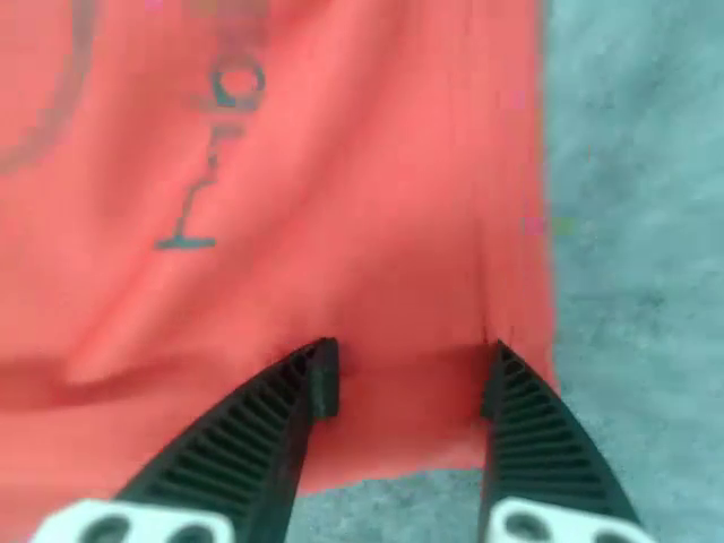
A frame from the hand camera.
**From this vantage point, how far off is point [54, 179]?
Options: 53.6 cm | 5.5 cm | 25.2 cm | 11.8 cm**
11.8 cm

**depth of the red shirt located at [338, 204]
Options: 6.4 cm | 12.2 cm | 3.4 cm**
12.2 cm

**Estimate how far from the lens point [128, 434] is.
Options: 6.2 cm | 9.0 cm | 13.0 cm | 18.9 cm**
13.0 cm

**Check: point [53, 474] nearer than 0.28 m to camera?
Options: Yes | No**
Yes

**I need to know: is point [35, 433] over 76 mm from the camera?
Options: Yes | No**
Yes

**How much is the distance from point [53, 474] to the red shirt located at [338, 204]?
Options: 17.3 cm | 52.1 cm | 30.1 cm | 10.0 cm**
10.0 cm

